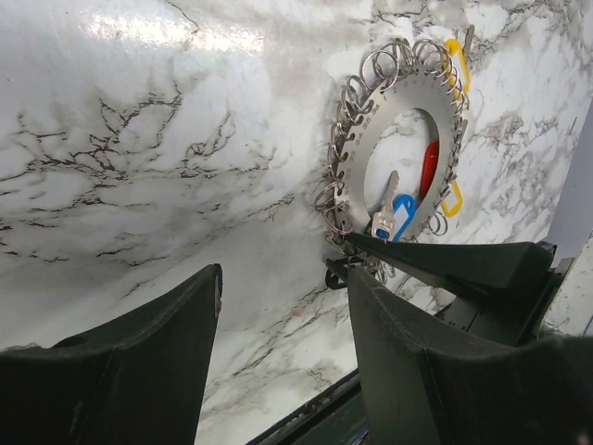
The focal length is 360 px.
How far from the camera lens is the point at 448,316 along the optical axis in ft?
0.704

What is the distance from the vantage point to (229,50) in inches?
6.02

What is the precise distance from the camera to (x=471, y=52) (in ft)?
0.940

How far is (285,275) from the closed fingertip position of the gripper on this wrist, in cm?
7.3

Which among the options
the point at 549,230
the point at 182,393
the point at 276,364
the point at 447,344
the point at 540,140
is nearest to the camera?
the point at 447,344

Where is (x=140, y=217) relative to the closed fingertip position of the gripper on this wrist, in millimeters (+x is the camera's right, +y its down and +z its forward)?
(-59, -23, 1)

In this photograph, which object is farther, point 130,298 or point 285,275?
point 285,275

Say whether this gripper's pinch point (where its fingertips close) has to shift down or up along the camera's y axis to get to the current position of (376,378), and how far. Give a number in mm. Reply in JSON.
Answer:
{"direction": "down", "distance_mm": 21}

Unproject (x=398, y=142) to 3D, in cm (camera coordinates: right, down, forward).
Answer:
(7.1, -6.0, 25.8)

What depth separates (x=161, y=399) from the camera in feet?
0.277

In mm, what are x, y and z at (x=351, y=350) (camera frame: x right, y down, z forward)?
(45, 105, 307)

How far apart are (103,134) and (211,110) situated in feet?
0.148

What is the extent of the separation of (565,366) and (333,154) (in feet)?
0.622

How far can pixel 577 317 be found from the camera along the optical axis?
133 mm

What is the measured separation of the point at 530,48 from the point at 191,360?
1.408ft

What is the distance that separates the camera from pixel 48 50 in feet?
0.372

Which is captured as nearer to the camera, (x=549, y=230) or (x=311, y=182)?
(x=311, y=182)

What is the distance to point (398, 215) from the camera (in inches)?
10.94

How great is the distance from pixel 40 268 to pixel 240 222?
0.086m

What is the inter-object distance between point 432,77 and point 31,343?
27.5cm

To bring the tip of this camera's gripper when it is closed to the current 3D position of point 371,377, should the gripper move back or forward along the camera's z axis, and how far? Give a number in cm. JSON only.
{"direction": "back", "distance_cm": 4.7}

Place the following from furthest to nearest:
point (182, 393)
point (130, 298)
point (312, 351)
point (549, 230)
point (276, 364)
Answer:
point (549, 230) > point (312, 351) > point (276, 364) > point (130, 298) > point (182, 393)

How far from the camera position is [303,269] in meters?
0.231

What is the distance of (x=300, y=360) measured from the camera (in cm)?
26.1

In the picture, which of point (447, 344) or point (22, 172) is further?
point (22, 172)

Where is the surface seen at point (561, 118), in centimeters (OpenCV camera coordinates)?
(37.5, -15.5, 51.1)

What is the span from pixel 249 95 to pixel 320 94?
0.149 feet
